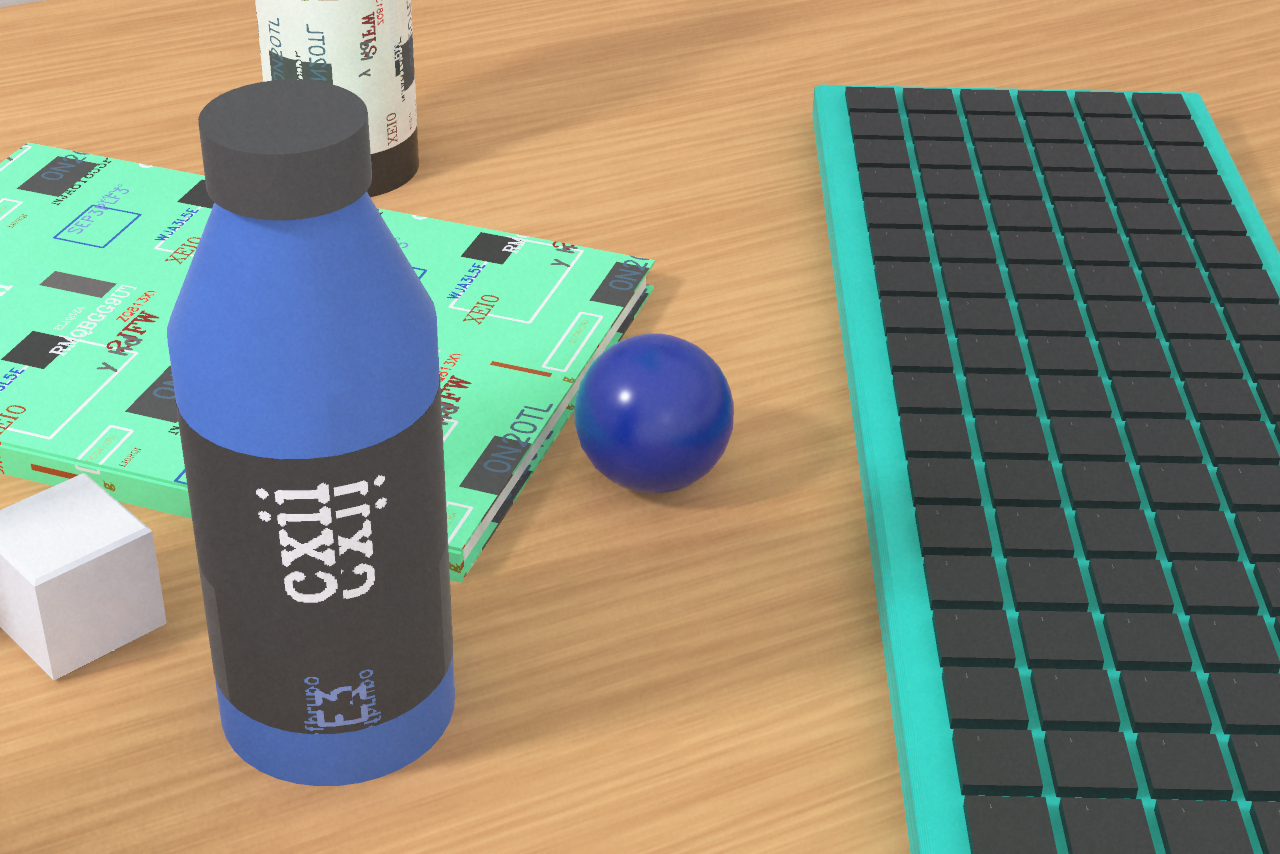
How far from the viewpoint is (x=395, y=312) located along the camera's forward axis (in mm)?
368

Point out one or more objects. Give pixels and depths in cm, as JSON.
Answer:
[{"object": "bottle", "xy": [313, 446], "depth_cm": 36.7}, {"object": "cube", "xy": [76, 576], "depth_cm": 43.2}]

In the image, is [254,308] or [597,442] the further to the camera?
[597,442]

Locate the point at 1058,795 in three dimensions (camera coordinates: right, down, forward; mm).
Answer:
(84, 74, 399)

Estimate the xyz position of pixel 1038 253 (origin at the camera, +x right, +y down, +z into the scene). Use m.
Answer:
(0.114, -0.050, 0.571)

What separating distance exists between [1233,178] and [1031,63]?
121 millimetres

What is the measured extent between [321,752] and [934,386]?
191mm

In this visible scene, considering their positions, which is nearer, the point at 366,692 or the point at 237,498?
the point at 237,498

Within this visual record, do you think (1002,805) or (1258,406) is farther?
(1258,406)

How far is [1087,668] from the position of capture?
1.410ft

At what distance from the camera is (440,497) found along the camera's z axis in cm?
40.0

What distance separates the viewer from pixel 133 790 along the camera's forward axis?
0.415m

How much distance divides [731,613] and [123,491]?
0.507 feet

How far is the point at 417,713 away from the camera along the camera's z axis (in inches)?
16.44

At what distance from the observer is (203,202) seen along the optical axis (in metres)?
0.602

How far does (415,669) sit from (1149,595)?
0.541 ft

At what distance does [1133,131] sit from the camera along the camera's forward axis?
0.636 m

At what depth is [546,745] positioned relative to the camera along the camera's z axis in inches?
16.86
